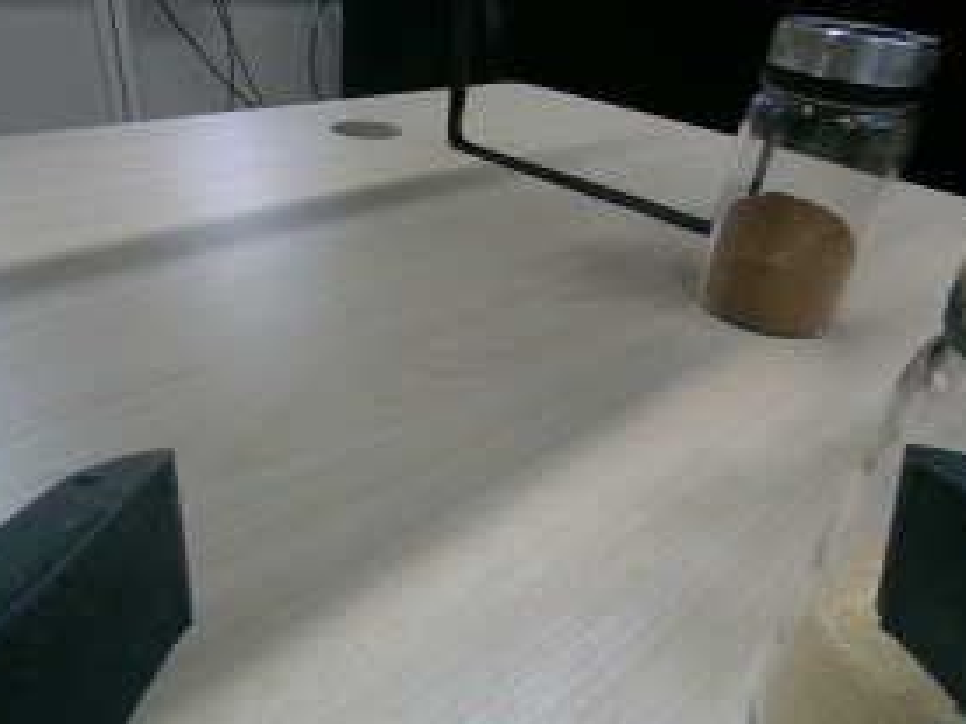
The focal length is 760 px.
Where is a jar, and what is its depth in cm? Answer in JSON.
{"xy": [824, 134], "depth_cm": 25.9}
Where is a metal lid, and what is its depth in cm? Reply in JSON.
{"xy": [862, 54], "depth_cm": 24.2}
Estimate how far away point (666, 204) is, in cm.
43.5
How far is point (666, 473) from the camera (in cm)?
21.8
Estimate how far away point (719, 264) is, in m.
0.30
